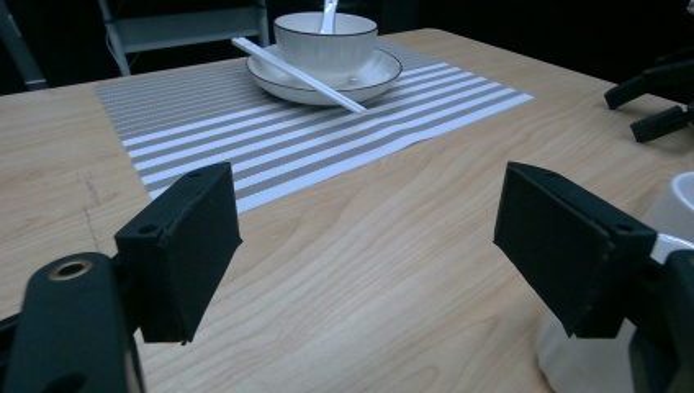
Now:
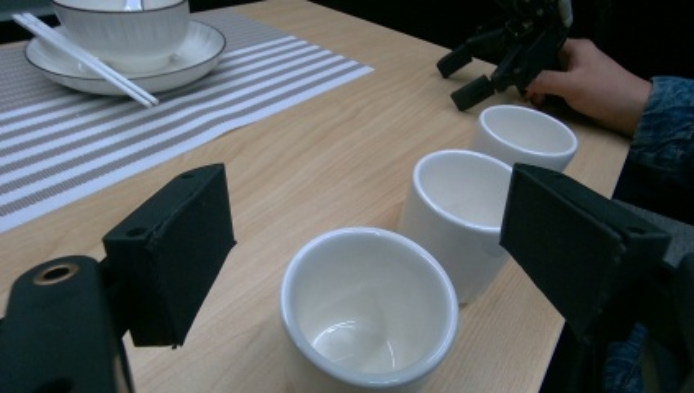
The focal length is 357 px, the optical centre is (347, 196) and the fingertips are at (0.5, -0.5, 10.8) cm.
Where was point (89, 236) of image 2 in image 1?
[321, 218]
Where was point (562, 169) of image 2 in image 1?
out of view
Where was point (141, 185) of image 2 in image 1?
[350, 182]
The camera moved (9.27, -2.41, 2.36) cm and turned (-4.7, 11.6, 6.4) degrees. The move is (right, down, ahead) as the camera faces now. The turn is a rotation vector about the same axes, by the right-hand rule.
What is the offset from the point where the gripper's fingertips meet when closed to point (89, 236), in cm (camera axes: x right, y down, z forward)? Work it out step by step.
Match in image 1: (321, 218)
Lens distortion: small
Without the rotation = (321, 218) rotated by (4.7, -11.6, -6.4) degrees = (248, 196)
Disparity in x = 248 − 89 = 159 px
Pixels from centre = 248 − 347 = -99 px
Depth = (focal length × move right − pixels from centre × move ahead) / disparity = (357 × 9.27 − (-99) × 2.36) / 159 = (3309.39 − (-233.64)) / 159 = 3543.03 / 159 = 22.3 cm
Right of the camera ≈ -16.3 cm
Down from the camera ≈ 2.5 cm
From the fingertips = (right, down, depth) − fingertips = (-16.3, 2.5, 22.3) − (0.5, -0.5, 10.8) = (-16.8, 3.0, 11.5) cm
Between the fingers? no
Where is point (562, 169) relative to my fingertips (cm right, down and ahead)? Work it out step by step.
Match in image 1: out of view, so can't triangulate
Depth by eye ≈ 22.2 cm
Right of the camera = (x − centre x) × depth / focal length = (562 − 347) × 22.2 / 357 = 13.4 cm
Down from the camera = (y − centre y) × depth / focal length = (169 − 196) × 22.2 / 357 = -1.7 cm
From the fingertips = (right, down, depth) − fingertips = (13.4, -1.7, 22.2) − (0.5, -0.5, 10.8) = (12.9, -1.2, 11.4) cm
Between the fingers? no
